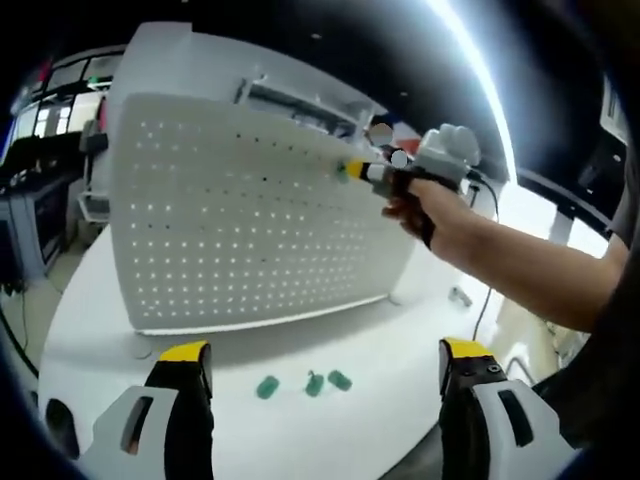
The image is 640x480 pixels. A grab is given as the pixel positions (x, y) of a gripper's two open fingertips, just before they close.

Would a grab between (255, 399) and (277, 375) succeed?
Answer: Yes

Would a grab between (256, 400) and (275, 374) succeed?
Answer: Yes

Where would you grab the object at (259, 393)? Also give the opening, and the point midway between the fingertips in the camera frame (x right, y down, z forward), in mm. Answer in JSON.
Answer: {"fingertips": [[249, 403], [282, 371]], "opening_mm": 89, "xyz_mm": [-88, 223, 271]}

